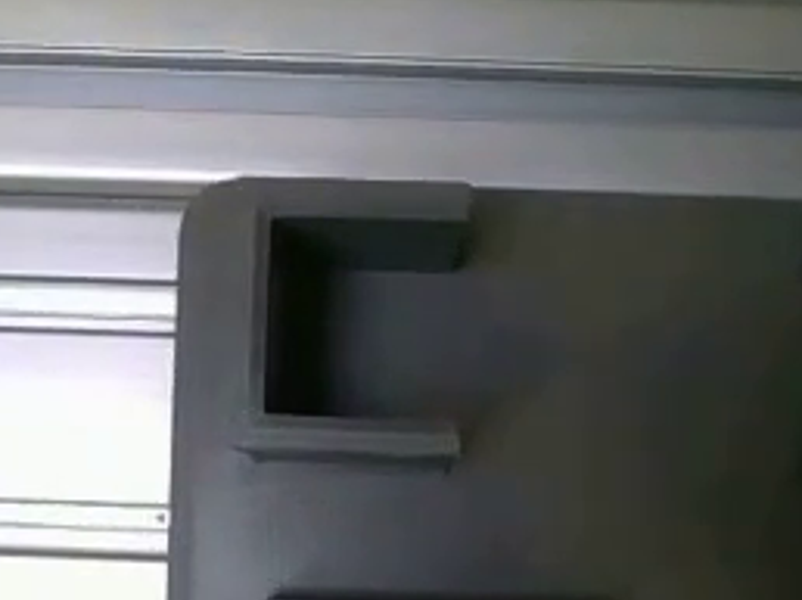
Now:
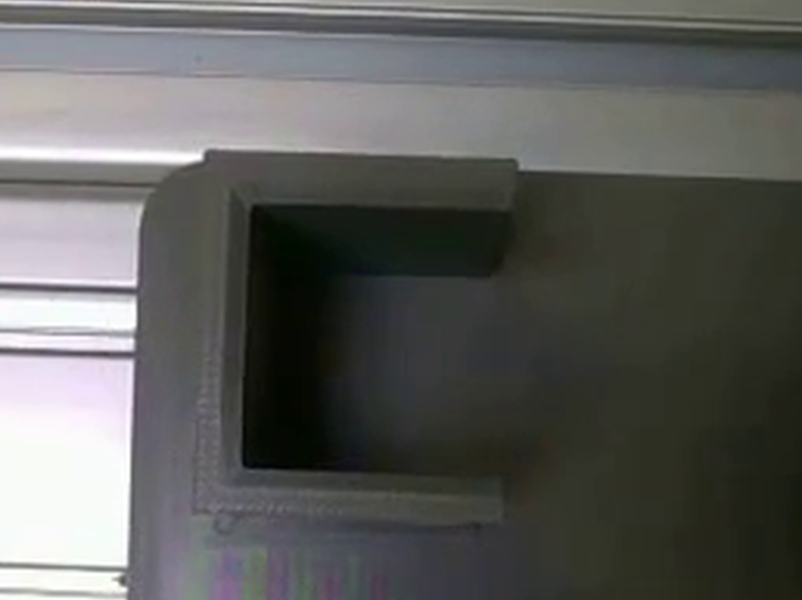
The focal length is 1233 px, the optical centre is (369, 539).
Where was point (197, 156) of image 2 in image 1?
[226, 177]
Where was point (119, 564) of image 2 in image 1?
[162, 501]
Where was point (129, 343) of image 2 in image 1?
[170, 325]
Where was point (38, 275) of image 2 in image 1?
[96, 270]
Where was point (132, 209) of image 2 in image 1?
[173, 218]
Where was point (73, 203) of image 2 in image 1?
[125, 213]
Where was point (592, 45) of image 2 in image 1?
[538, 86]
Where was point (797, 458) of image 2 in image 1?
[700, 414]
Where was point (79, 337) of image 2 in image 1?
[130, 320]
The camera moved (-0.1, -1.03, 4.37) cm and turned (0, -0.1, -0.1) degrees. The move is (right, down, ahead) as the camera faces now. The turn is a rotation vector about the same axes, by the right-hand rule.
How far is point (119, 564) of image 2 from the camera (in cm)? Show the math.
In image 1: (162, 501)
Lens distortion: small
With the camera's turn undone = (162, 501) rotated by (0, 0.1, 0.1) degrees = (164, 501)
Parallax in y = 501 - 564 = -63 px
Pixels from centre = 501 - 539 = -38 px
Depth = (focal length * move down - pixels from centre * move ahead) / parallax = (1233 * (-1.03) - (-38) * 4.37) / (-63) = (-1269.99 - (-166.06)) / (-63) = -1103.93 / (-63) = 17.5 cm
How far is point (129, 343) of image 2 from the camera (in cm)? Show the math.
In image 1: (170, 325)
Lens distortion: small
With the camera's turn undone = (170, 325) rotated by (0, 0.1, 0.1) degrees = (173, 325)
Parallax in x = 173 - 129 = 44 px
Pixels from centre = 173 - 369 = -196 px
Depth = (focal length * move right - pixels from centre * move ahead) / parallax = (1233 * (-0.1) - (-196) * 4.37) / 44 = (-123.3 - (-856.52)) / 44 = 733.22 / 44 = 16.7 cm
